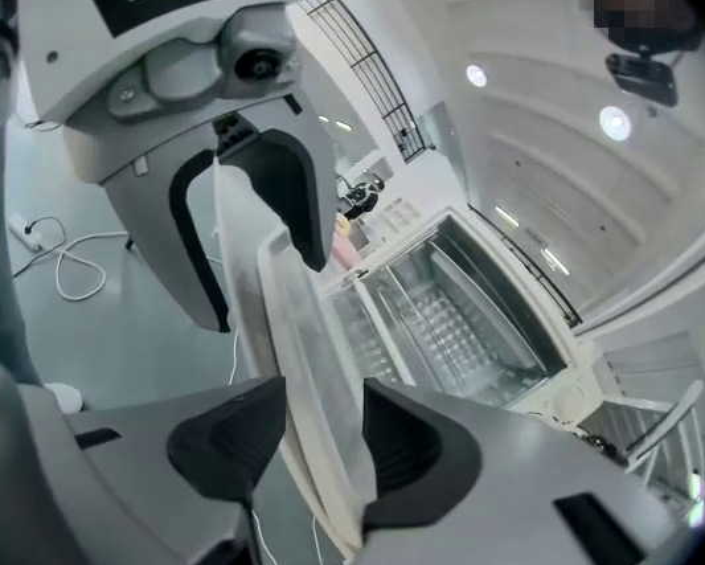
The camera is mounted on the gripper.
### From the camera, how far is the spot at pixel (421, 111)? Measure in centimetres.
432.1 cm

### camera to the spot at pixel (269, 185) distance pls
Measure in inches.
5.0 in

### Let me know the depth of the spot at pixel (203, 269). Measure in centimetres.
9.5 cm

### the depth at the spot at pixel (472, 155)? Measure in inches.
207.3 in

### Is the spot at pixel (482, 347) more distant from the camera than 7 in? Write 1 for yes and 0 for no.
1

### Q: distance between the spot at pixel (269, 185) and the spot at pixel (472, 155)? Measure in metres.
7.545 m

